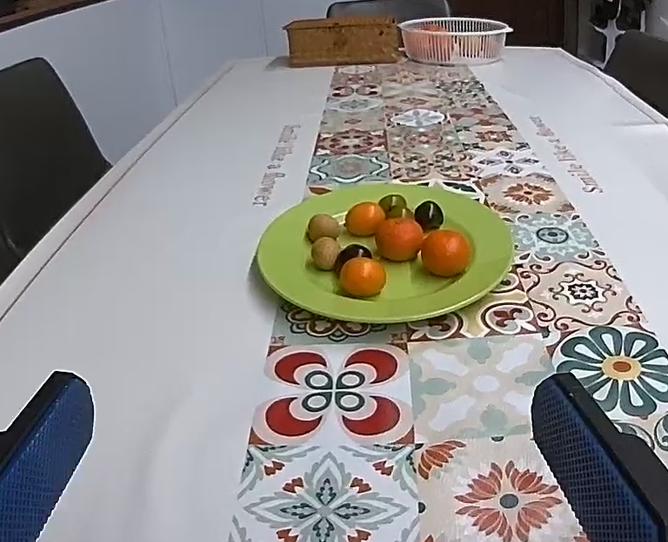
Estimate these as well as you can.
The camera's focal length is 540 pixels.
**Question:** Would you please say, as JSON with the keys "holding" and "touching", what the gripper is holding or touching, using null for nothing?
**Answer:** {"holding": null, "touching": null}

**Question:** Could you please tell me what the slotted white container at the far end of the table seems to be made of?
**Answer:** It seems to be made of plastic.

**Question:** For this image, determine the depth of the round lime-green plastic plate at (310, 282). (in centimeters)
**Answer:** 43.0

**Question:** How far apart are the woven tan rectangular box at (341, 41) and the long white-clothed bench at (110, 347) in real space, point to point, in centimeters?
**Answer:** 95.2

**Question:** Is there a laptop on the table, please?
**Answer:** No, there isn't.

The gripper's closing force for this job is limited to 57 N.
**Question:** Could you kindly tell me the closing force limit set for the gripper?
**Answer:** 57 N

